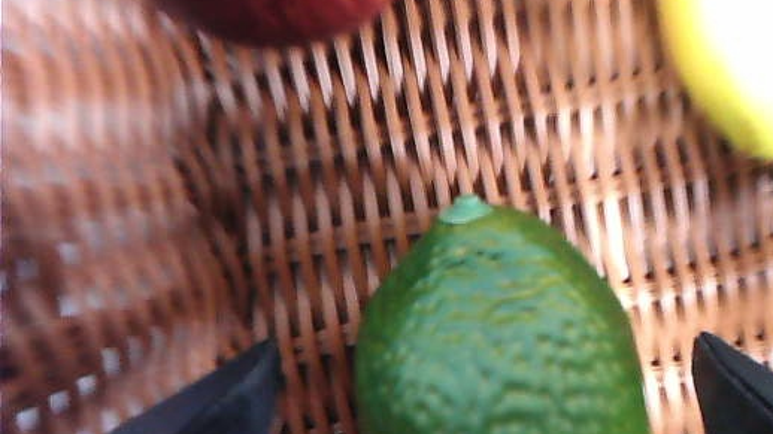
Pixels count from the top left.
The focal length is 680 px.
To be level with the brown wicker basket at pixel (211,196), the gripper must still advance 3.5 cm.
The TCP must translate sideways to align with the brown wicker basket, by 6.2 cm left.
